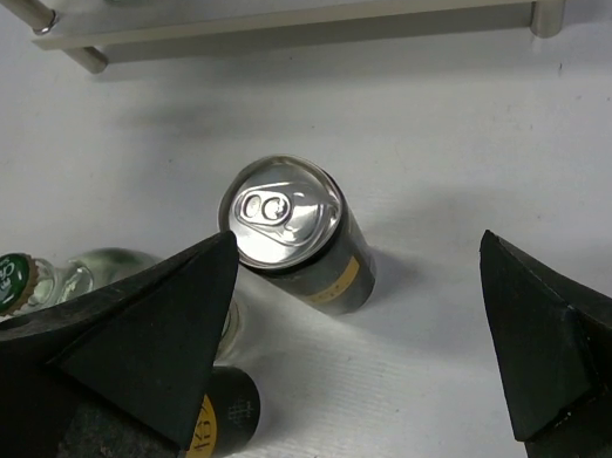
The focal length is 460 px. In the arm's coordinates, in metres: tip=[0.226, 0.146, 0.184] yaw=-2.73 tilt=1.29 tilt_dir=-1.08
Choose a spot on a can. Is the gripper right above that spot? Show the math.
Can: at (286, 211)
Going straight down, the gripper lands at: (442, 317)
Gap right in the image ~ -0.044 m
Gap up in the image ~ 0.028 m
Image right, in the arm's axes = (cos(yaw), sin(yaw)) = (cos(-2.73), sin(-2.73)) = (-0.916, -0.400)
Image up, in the arm's axes = (-sin(yaw), cos(yaw)) = (0.400, -0.916)
Move = gap right * image right + gap up * image up = -0.044 * (-0.916, -0.400) + 0.028 * (0.400, -0.916) = (0.052, -0.008) m
Goal = tip + move = (0.226, 0.146) + (0.052, -0.008) = (0.278, 0.138) m
Distance to move = sqrt(0.052**2 + (-0.008)**2) = 0.053 m
Lined up (within 0.02 m)? 0.053 >= 0.02, so no
